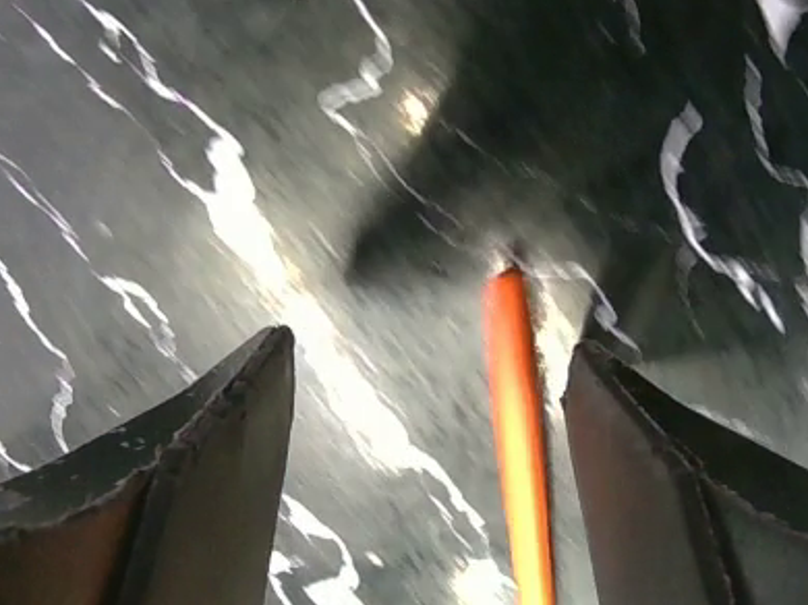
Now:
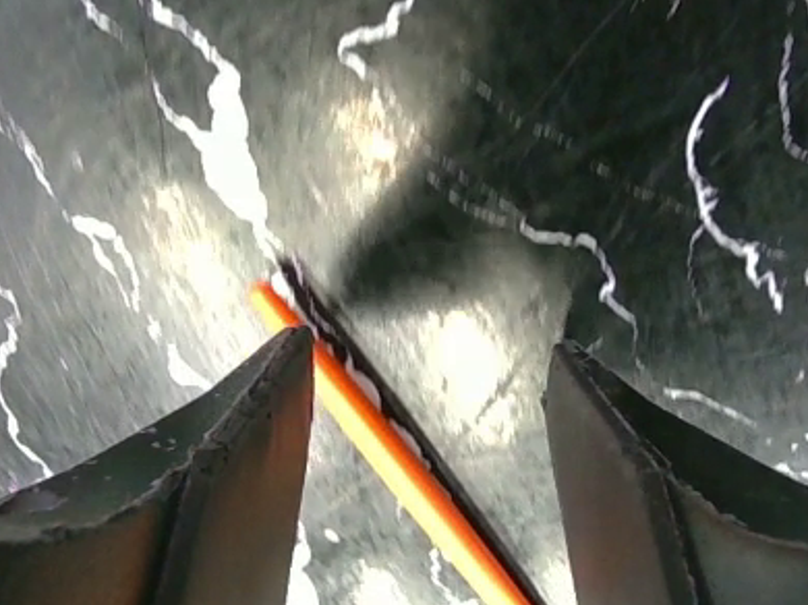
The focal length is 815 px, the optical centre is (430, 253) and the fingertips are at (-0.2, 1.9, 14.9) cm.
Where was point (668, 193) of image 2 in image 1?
[653, 221]
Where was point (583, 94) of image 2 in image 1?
[559, 134]
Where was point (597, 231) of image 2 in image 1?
[588, 261]
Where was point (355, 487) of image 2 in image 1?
[391, 514]
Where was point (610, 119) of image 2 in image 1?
[587, 155]
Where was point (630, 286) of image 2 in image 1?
[626, 312]
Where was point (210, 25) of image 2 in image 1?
[206, 97]
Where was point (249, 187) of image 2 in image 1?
[260, 243]
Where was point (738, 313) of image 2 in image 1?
[737, 332]
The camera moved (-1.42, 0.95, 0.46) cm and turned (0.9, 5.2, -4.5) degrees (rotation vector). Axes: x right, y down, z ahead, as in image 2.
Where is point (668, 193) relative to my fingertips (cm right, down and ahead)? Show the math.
Match in image 1: (653, 221)
Lens distortion: small
Corrected for the turn = (653, 221) rotated by (-0.9, -5.2, 4.5) degrees = (576, 249)
Disparity in x = 576 - 668 = -92 px
Pixels from centre = 576 - 430 = 146 px
Depth = (focal length × move right - pixels from centre × move ahead) / disparity = (815 × (-1.42) - 146 × 0.46) / (-92) = (-1157.3 - 67.16) / (-92) = -1224.46 / (-92) = 13.3 cm
Right of the camera = (x - centre x) × depth / focal length = (668 - 430) × 13.3 / 815 = 3.9 cm
Down from the camera = (y - centre y) × depth / focal length = (193 - 253) × 13.3 / 815 = -1.0 cm
Offset = (right, down, depth) - fingertips = (3.9, -1.0, 13.3) - (-0.2, 1.9, 14.9) = (4.1, -2.9, -1.6) cm
Between the fingers? no
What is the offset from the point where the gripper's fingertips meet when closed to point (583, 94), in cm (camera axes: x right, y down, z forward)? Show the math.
Match in image 1: (559, 134)
Lens distortion: small
Corrected for the turn = (559, 134) rotated by (-0.9, -5.2, 4.5) degrees = (492, 156)
Disparity in x = 492 - 583 = -91 px
Pixels from centre = 492 - 430 = 62 px
Depth = (focal length × move right - pixels from centre × move ahead) / disparity = (815 × (-1.42) - 62 × 0.46) / (-91) = (-1157.3 - 28.52) / (-91) = -1185.82 / (-91) = 13.0 cm
Right of the camera = (x - centre x) × depth / focal length = (583 - 430) × 13.0 / 815 = 2.4 cm
Down from the camera = (y - centre y) × depth / focal length = (94 - 253) × 13.0 / 815 = -2.5 cm
Offset = (right, down, depth) - fingertips = (2.4, -2.5, 13.0) - (-0.2, 1.9, 14.9) = (2.6, -4.4, -1.9) cm
Between the fingers? no
